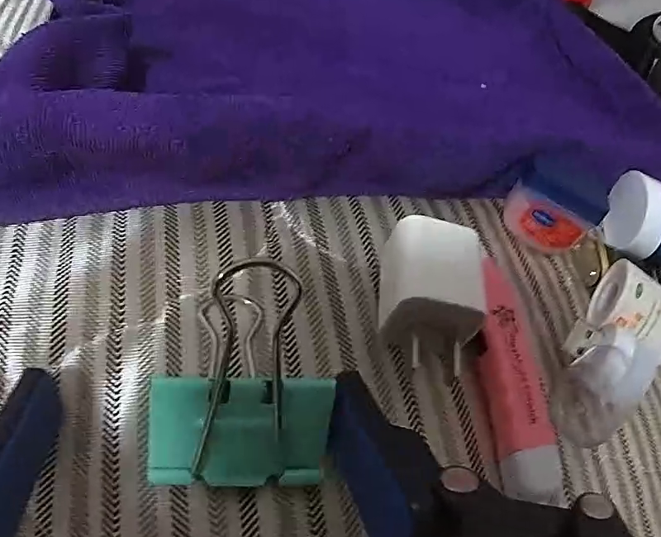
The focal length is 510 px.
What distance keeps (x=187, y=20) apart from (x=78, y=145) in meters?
0.130

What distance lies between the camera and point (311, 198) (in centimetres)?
17.0

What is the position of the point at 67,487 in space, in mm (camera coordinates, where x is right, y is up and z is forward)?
(-57, -51, 97)

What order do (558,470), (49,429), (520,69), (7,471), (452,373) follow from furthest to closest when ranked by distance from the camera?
(520,69), (452,373), (558,470), (49,429), (7,471)

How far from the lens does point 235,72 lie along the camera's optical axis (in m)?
0.200

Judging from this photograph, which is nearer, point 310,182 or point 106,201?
point 106,201

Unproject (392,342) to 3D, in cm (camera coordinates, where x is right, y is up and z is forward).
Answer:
(1.8, -2.1, 14.5)

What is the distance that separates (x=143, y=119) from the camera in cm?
12.7

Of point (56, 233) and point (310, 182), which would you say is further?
point (310, 182)

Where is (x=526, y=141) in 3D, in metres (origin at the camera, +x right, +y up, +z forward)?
(0.072, 0.043, 0.169)

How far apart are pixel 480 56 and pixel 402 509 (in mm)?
267

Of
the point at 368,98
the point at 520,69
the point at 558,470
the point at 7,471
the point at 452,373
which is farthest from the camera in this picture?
the point at 520,69

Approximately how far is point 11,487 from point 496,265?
0.525 feet

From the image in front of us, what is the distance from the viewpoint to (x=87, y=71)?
0.150 meters

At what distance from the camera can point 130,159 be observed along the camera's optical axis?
0.133m

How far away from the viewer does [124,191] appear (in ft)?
0.464

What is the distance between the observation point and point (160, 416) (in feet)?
0.335

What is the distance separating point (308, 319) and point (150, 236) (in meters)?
0.053

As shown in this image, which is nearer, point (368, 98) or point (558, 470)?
point (558, 470)

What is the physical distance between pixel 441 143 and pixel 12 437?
14.6 centimetres

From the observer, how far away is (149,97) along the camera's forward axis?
0.128 metres

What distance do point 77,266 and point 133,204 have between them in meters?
0.028

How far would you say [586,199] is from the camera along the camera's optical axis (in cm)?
16.4
